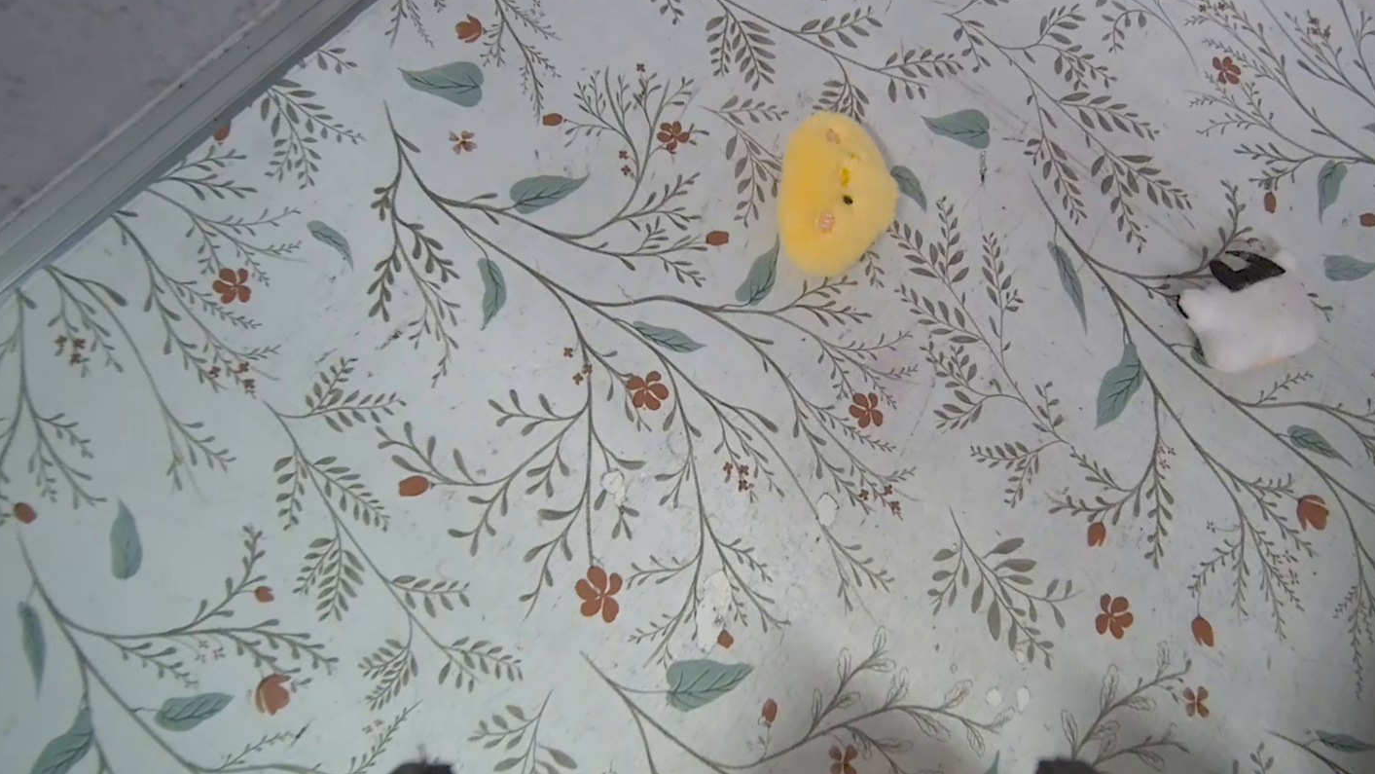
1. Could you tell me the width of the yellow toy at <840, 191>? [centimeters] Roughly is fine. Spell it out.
five centimetres
